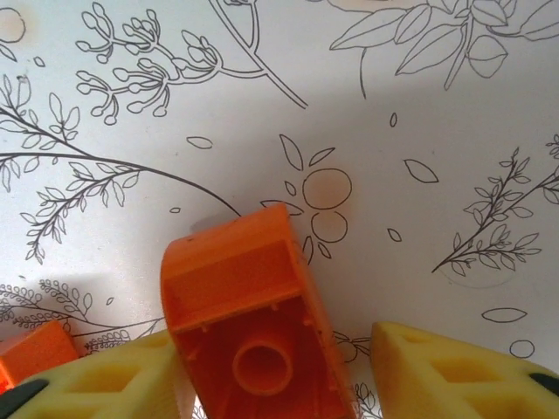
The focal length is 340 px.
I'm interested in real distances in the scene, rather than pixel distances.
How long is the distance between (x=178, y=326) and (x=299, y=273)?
28 millimetres

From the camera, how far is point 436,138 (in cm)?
8.5

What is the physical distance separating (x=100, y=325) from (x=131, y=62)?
75mm

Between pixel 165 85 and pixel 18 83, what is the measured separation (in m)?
0.041

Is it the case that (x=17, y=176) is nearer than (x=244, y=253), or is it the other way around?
(x=244, y=253)

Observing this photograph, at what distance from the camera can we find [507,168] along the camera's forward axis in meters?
0.085

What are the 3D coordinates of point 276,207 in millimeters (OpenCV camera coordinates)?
(-1, 0, 86)

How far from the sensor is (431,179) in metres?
0.087

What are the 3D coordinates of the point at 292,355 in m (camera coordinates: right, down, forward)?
(0.002, 0.033, 0.078)

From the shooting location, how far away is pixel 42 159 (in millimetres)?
94

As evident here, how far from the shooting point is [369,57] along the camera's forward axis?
0.084 meters

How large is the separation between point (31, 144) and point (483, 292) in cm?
13.0

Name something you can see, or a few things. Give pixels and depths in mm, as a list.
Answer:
- red-orange brick (245, 279): 72 mm

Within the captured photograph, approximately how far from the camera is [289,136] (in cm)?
8.8

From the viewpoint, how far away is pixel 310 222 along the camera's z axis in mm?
91

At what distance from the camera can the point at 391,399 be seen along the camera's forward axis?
7.8cm
